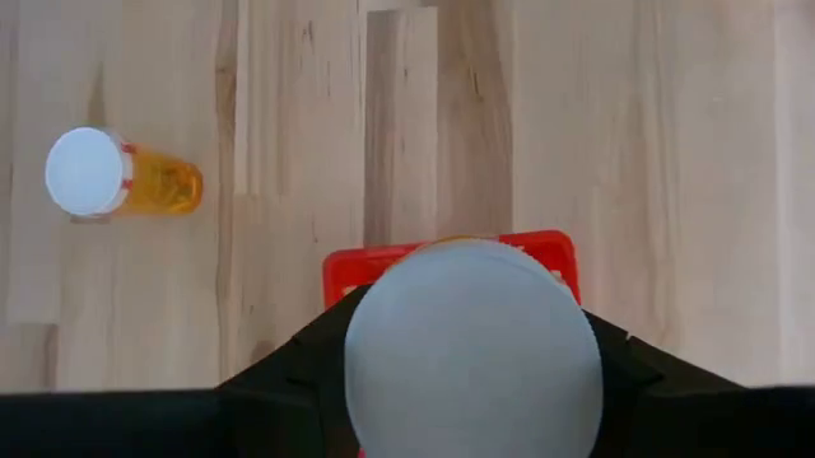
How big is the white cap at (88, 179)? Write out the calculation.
Actual span ≈ 4.4 cm
Opposite edges: (88, 127), (88, 215)
Apparent span = 215 − 127 = 88 px
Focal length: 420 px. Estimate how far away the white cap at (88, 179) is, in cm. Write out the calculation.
Depth = focal length × actual span ÷ apparent span = 420 × 4.4 ÷ 88 = 21.0 cm
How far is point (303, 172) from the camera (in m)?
0.259
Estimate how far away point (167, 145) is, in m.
0.276
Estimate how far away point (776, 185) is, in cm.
21.3
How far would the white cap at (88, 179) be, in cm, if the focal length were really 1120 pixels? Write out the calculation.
Depth = focal length × actual span ÷ apparent span = 1120 × 4.4 ÷ 88 = 56.0 cm
